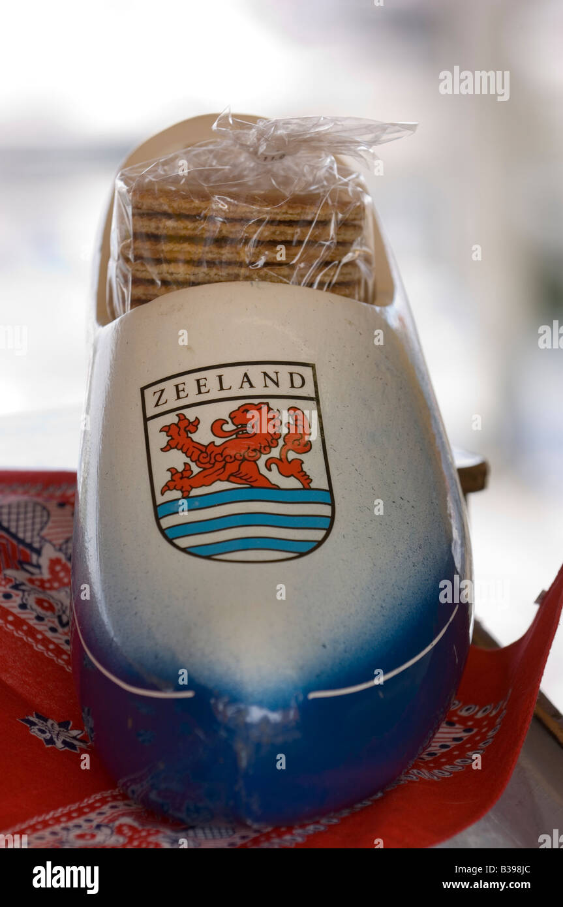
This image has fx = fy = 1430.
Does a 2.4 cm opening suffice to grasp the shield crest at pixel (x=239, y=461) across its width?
no
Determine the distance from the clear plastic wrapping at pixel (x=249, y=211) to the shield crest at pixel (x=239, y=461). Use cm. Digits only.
11
